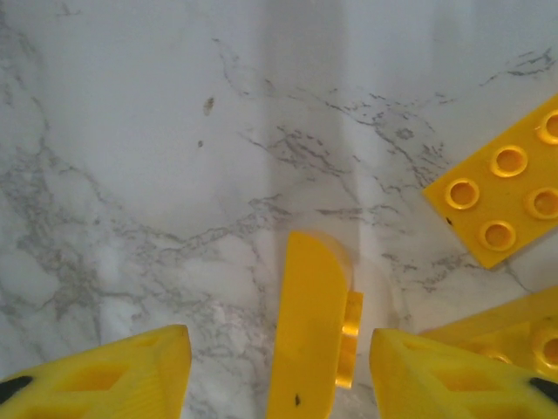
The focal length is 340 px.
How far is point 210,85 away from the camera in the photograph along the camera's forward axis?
0.143 meters

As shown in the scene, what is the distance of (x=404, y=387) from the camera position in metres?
0.069

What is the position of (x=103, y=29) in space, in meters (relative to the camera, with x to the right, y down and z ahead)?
(-0.081, -0.085, 0.158)

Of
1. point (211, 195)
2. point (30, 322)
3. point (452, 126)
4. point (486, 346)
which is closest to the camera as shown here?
point (486, 346)

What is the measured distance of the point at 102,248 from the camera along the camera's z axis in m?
0.156

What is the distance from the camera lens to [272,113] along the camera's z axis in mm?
135

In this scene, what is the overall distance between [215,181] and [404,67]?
0.273 ft

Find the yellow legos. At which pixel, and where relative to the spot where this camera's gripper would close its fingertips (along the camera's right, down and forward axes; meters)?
(497,188), offset (0.066, -0.043, 0.010)

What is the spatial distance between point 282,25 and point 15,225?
16.0 centimetres

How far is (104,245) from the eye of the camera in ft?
0.511

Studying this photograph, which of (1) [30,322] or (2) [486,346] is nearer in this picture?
(2) [486,346]

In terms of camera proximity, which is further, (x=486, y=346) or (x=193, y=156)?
(x=193, y=156)

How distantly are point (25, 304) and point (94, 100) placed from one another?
0.345 feet

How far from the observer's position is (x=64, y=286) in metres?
0.162

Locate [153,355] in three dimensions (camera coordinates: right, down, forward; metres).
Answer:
(-0.027, 0.030, 0.072)

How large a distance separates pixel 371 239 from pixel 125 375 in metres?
0.089

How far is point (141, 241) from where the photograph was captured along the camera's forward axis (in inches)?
5.93

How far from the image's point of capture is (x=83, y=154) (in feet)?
0.524
